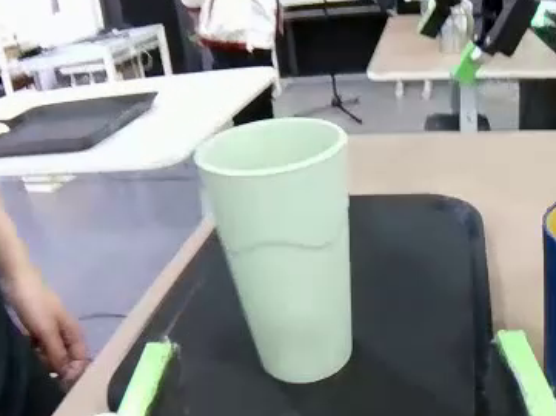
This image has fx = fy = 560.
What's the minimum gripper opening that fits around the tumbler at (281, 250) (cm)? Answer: About 7.4 centimeters.
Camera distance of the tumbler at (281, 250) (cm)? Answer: About 30.6 centimeters.
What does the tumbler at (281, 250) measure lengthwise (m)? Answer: About 0.171 meters.
